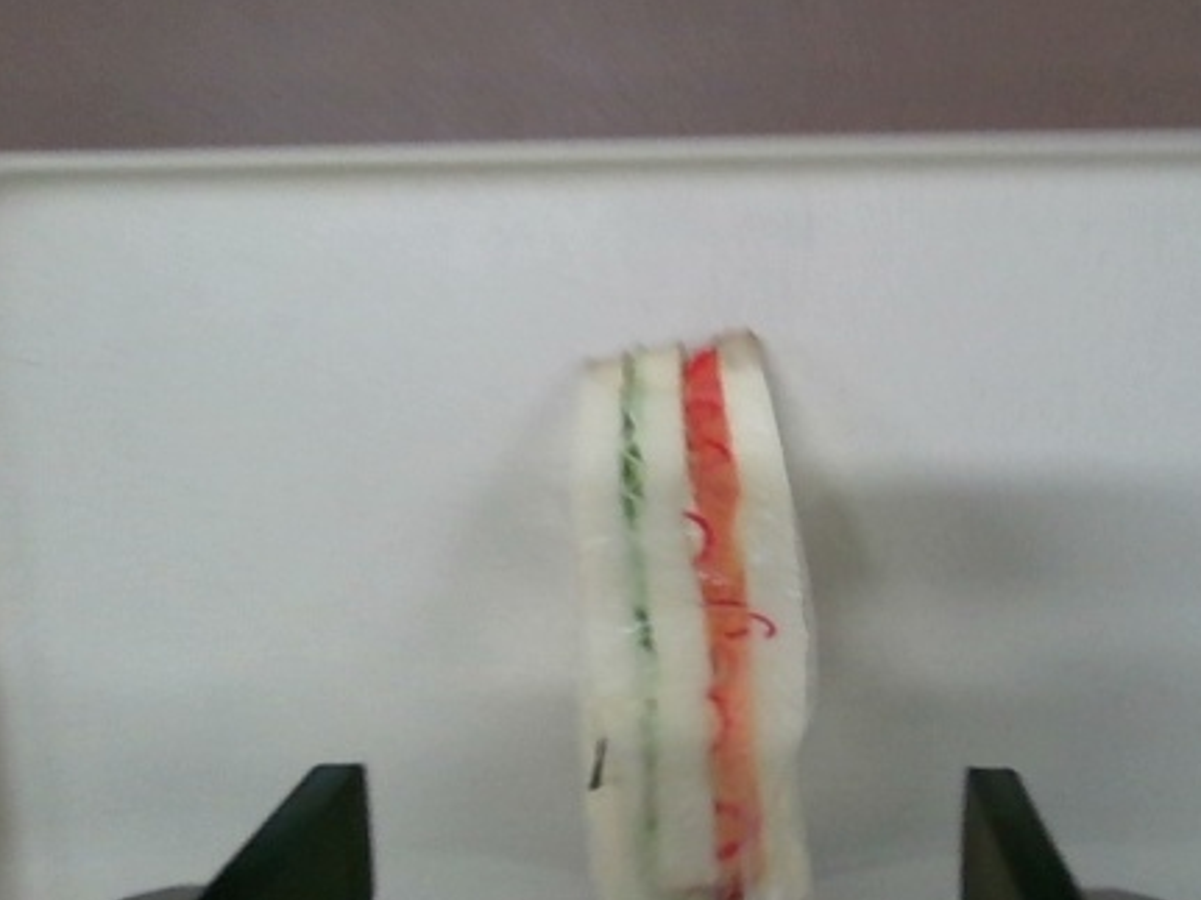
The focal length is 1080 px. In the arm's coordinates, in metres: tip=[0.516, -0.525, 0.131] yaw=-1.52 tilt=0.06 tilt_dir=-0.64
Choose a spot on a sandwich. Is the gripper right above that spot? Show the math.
Sandwich: at (684, 656)
Spot straight below the gripper: (682, 665)
Error right in the image ≈ 0.000 m
Error up in the image ≈ 0.001 m
Image right, in the arm's axes = (cos(yaw), sin(yaw)) = (cos(-1.52), sin(-1.52)) = (0.051, -0.999)
Image up, in the arm's axes = (-sin(yaw), cos(yaw)) = (0.999, 0.051)
Move = error right × image right + error up × image up = 0.000 × (0.051, -0.999) + 0.001 × (0.999, 0.051) = (0.001, 0.000) m
Target = tip + move = (0.516, -0.525) + (0.001, 0.000) = (0.517, -0.525) m
Distance to move = √(0.001² + 0.000²) = 0.001 m
Lined up (within 0.02 m)? 0.001 < 0.02, so yes
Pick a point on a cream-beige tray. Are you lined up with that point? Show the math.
Cream-beige tray: at (218, 486)
Spot straight below the gripper: (682, 665)
Error right in the image ≈ -0.124 m
Error up in the image ≈ 0.028 m
Image right, in the arm's axes = (cos(yaw), sin(yaw)) = (cos(-1.52), sin(-1.52)) = (0.051, -0.999)
Image up, in the arm's axes = (-sin(yaw), cos(yaw)) = (0.999, 0.051)
Move = error right × image right + error up × image up = -0.124 × (0.051, -0.999) + 0.028 × (0.999, 0.051) = (0.022, 0.125) m
Target = tip + move = (0.516, -0.525) + (0.022, 0.125) = (0.538, -0.400) m
Distance to move = √(0.022² + 0.125²) = 0.127 m
Lined up (within 0.02 m)? 0.127 ≥ 0.02, so no
